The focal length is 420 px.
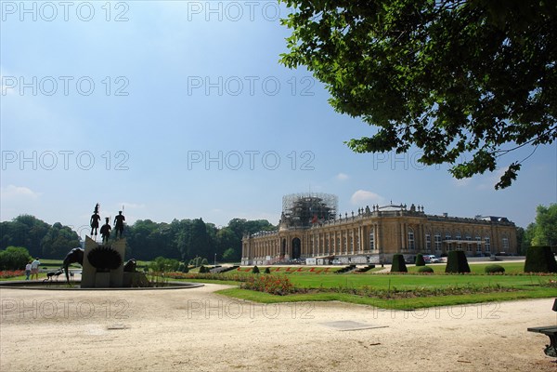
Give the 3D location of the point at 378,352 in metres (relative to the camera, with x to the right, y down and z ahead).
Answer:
(1.61, 2.69, 6.77)

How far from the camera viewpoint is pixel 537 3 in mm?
3930

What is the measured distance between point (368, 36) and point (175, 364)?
568 centimetres

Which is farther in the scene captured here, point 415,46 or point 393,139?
point 393,139

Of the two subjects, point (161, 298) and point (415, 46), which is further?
point (161, 298)

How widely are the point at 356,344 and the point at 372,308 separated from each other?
567cm

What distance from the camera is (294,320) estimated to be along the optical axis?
10406 mm

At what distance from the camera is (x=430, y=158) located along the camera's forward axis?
8.57 meters

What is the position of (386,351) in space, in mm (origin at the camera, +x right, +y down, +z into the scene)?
(1778, 2709, 6902)

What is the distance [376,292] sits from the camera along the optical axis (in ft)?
53.1

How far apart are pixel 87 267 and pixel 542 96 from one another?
21.4 meters

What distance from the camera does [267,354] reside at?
664 cm

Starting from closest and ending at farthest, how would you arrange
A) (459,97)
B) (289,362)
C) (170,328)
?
(289,362)
(459,97)
(170,328)

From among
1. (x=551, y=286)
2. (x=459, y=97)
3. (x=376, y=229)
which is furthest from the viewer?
(x=376, y=229)

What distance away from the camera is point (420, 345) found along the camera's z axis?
7328 millimetres

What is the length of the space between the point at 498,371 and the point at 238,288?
15990 millimetres

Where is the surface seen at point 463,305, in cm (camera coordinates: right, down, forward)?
(588, 379, 1334)

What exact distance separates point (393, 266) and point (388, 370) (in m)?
40.2

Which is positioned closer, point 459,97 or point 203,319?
point 459,97

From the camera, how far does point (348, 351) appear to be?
6.88 metres

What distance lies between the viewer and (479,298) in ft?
47.7

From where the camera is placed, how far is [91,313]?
38.8 feet

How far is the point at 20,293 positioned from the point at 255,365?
15707 millimetres
